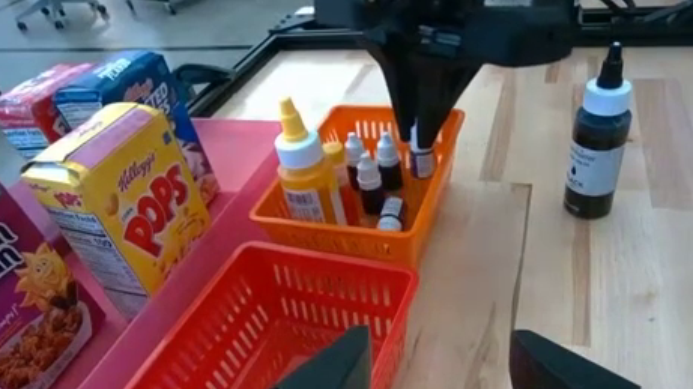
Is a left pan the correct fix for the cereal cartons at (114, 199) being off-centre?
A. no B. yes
B. yes
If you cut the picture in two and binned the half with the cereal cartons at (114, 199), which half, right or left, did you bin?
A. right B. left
B. left
